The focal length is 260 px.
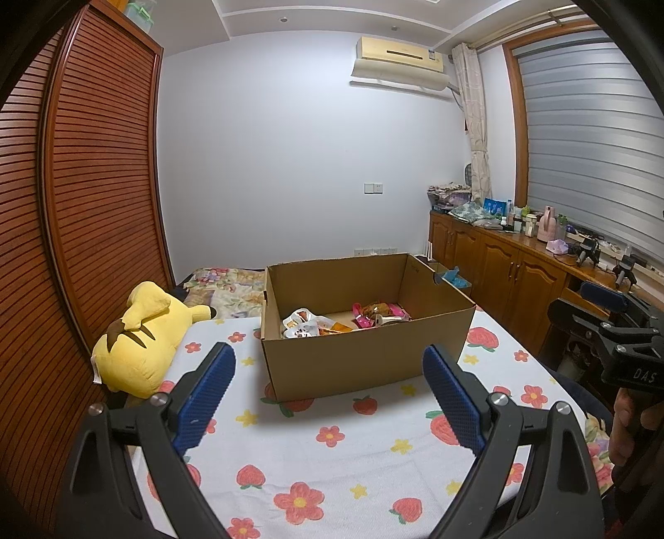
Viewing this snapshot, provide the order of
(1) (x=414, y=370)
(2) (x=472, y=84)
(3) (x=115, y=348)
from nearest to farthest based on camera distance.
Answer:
(1) (x=414, y=370), (3) (x=115, y=348), (2) (x=472, y=84)

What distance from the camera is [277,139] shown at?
182.4 cm

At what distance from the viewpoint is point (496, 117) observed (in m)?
1.496

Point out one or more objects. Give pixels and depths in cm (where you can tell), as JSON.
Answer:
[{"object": "open cardboard box", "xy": [365, 357], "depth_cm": 31.0}, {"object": "slatted wooden wardrobe", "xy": [83, 207]}, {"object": "yellow plush toy", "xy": [141, 336], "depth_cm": 52.3}]

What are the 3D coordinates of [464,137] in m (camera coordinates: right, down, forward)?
(1.341, -1.378, 2.012)

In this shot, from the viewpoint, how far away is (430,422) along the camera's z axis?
0.928 ft

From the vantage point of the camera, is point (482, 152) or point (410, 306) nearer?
point (410, 306)

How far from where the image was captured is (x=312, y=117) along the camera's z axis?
179.4 cm

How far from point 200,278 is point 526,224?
7.025 ft

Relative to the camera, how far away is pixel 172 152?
5.517 feet

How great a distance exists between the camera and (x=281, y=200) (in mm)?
2029

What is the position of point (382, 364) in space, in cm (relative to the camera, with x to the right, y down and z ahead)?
(7.0, 12.0, 32.3)

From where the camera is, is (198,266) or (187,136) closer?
(187,136)

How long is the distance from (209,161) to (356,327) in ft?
6.435

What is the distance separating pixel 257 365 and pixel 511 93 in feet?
7.791

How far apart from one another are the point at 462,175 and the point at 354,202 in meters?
1.168

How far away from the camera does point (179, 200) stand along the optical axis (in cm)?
185.9

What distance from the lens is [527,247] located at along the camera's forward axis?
1151mm
